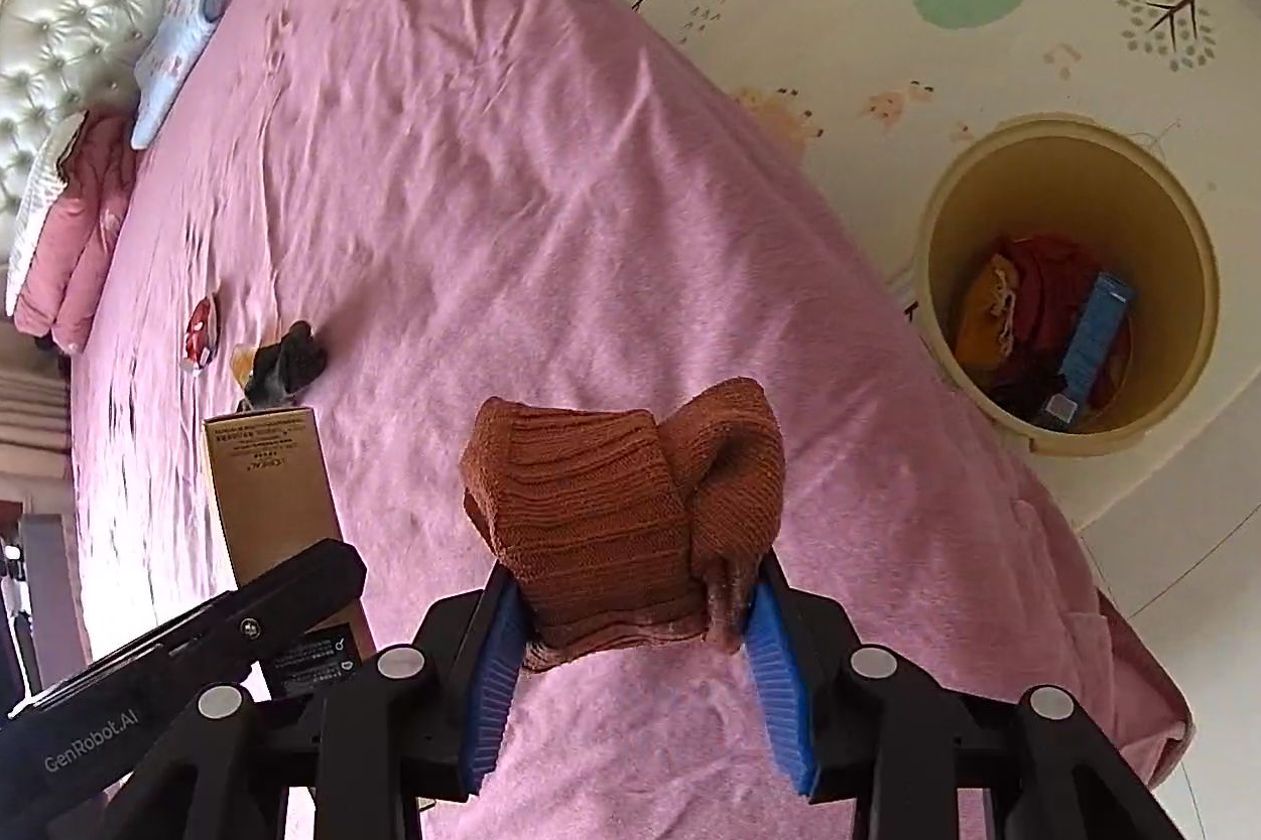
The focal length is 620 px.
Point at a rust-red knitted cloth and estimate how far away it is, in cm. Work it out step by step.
Pixel: (633, 531)
Edge pixels: (484, 536), (781, 512)
Apparent size = √((781 − 484)² + (536 − 512)²) = 298 px
Actual size ≈ 5.4 cm
Depth = focal length × actual size / apparent size = 620 × 5.4 / 298 = 11.2 cm
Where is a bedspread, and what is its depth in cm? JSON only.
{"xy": [425, 144], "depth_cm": 42.3}
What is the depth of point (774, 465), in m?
0.114
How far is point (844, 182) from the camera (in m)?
0.777
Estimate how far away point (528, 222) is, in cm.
35.5
